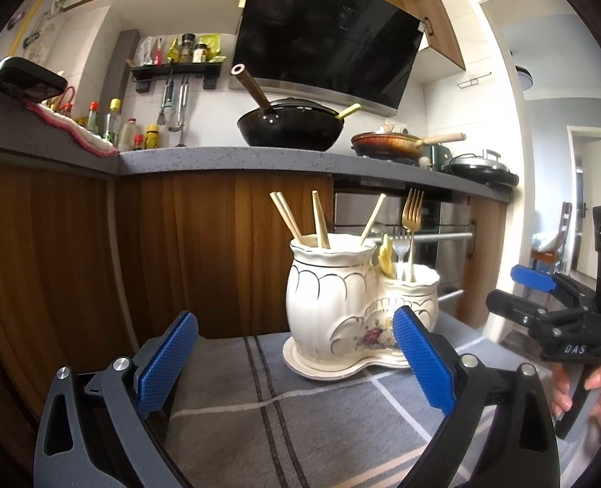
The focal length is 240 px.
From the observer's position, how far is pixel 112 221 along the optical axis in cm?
37.0

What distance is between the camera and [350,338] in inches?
8.51

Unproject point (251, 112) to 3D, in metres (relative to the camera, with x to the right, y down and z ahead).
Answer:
(-0.143, -0.390, 0.634)

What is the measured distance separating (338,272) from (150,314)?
0.43 m

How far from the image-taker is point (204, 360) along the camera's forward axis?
262 mm

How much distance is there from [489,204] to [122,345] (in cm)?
131.2

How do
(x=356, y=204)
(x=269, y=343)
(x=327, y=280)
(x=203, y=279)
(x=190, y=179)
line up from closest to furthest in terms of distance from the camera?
(x=327, y=280), (x=269, y=343), (x=190, y=179), (x=203, y=279), (x=356, y=204)

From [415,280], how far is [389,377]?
0.396 feet

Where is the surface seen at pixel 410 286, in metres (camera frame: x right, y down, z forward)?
(0.107, 0.042, 0.218)

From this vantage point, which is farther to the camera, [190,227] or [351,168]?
[351,168]

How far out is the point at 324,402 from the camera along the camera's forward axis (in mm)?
208

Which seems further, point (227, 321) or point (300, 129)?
point (300, 129)

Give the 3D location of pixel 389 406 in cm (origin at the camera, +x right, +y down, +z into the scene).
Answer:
(9.0, 16.4, 19.4)

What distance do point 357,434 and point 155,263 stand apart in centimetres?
44.5

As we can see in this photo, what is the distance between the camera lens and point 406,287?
0.22m

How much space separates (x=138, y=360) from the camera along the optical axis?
2.60 inches

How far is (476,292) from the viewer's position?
34.54 inches

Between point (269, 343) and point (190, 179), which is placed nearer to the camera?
point (269, 343)

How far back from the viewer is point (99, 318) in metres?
0.29

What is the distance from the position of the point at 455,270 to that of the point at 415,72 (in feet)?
4.08

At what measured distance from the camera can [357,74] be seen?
0.95m

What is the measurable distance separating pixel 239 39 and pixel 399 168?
82.3 cm

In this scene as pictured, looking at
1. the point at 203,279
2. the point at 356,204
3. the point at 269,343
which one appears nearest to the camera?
the point at 269,343
